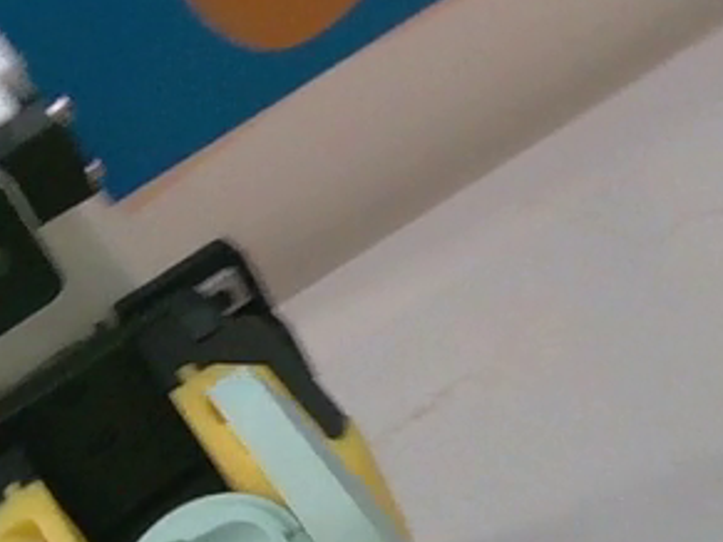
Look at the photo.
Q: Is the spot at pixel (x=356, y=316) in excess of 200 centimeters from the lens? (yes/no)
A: no
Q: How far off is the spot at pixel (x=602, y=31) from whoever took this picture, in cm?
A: about 83.6 centimeters
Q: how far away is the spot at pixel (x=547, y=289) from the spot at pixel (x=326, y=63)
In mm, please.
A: about 262 millimeters
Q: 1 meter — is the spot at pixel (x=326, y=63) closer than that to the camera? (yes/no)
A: yes
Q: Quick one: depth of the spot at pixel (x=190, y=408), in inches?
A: about 8.0 inches
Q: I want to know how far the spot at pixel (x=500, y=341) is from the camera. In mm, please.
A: about 656 millimeters
